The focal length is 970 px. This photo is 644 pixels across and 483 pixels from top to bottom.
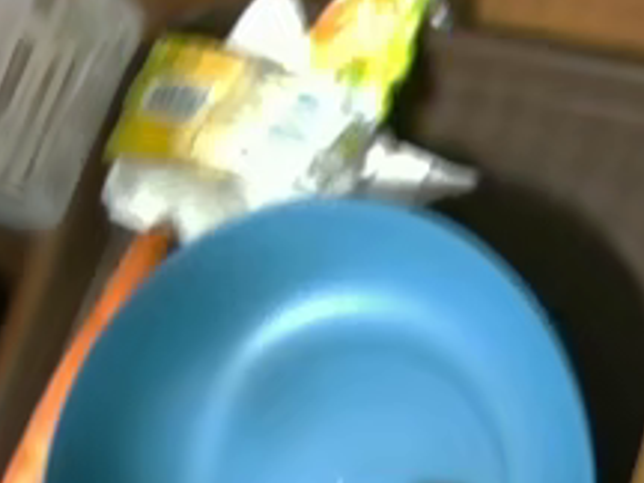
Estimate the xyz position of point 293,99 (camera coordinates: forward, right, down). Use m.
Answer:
(0.391, -0.009, -0.055)

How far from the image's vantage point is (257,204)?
1.282 feet

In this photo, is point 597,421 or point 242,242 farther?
point 242,242

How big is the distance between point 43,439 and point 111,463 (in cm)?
4.0

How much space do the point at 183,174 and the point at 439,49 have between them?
0.372ft

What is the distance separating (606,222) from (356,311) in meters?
0.10

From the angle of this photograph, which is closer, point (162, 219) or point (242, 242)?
point (242, 242)

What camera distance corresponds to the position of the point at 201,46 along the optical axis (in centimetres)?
42.8

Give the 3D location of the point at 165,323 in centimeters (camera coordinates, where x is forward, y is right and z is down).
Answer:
(37.5, -5.5, 3.0)

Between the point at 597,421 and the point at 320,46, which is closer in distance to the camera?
the point at 597,421

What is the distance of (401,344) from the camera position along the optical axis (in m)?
0.36

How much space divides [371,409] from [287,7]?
16.9 centimetres

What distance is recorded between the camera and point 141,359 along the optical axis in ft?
1.24

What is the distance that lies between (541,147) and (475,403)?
0.323 feet

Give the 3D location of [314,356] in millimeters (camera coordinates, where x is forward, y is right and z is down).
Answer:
(378, -1, 44)

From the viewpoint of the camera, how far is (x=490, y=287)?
310mm

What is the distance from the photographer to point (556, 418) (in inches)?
11.64

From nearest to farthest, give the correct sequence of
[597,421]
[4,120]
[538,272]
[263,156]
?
[597,421] → [538,272] → [263,156] → [4,120]

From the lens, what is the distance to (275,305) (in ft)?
1.24

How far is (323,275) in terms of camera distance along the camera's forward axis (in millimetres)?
365

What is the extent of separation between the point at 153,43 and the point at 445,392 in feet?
0.74

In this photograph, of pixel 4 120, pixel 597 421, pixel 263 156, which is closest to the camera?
pixel 597 421

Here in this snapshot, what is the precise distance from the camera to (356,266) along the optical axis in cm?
35.6
